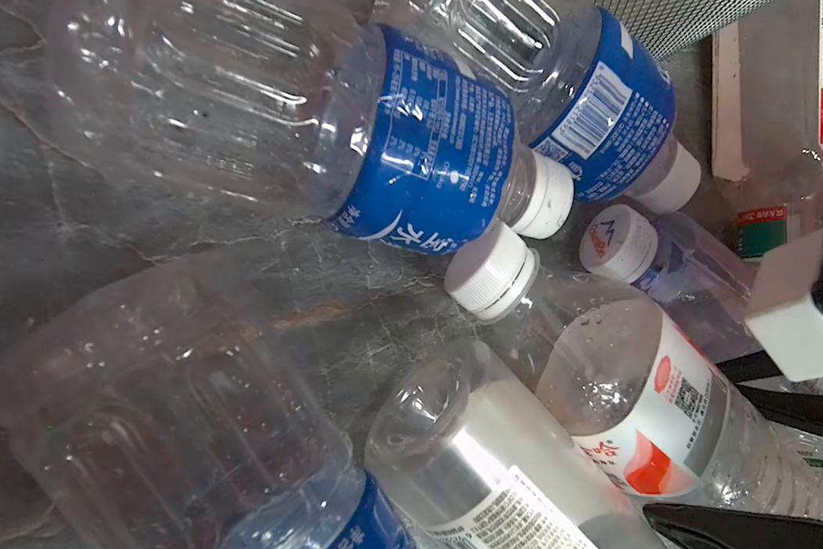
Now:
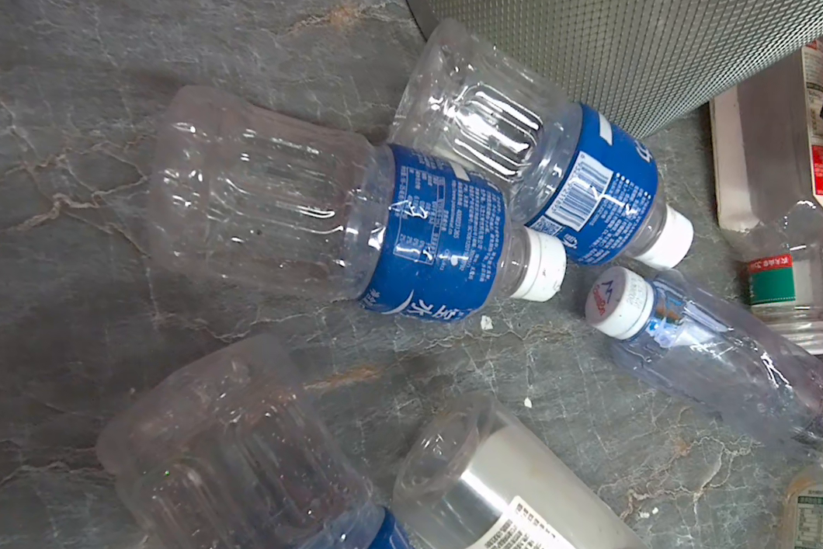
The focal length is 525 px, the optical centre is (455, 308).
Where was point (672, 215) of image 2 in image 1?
[681, 152]
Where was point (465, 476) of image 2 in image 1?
[459, 438]
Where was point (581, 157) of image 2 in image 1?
[600, 68]
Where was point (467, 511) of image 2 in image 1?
[456, 480]
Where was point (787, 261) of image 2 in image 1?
[782, 214]
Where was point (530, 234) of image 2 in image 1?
[536, 157]
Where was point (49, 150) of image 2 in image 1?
out of view
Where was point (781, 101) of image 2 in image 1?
[790, 38]
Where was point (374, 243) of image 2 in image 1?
[357, 145]
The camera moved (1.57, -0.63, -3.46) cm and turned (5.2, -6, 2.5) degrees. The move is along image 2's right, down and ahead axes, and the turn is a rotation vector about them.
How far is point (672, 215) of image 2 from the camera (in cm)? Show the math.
Same point in image 1: (681, 152)
Lens distortion: small, but non-square pixels can throw off triangulation
Depth by eye ≈ 27.1 cm
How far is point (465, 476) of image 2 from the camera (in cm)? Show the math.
Same point in image 1: (459, 438)
Lens distortion: small, but non-square pixels can throw off triangulation
Depth by eye ≈ 19.0 cm
